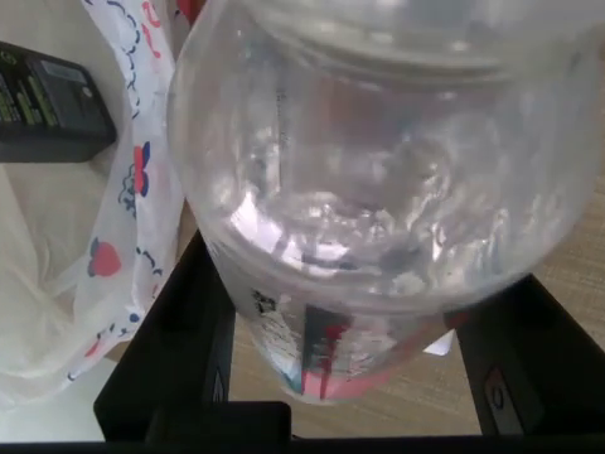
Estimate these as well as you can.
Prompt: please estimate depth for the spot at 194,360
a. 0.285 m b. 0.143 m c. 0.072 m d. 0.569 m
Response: c.

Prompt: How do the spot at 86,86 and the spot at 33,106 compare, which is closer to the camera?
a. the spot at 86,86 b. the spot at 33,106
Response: b.

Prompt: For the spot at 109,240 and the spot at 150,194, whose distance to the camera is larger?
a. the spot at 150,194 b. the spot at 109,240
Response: b.

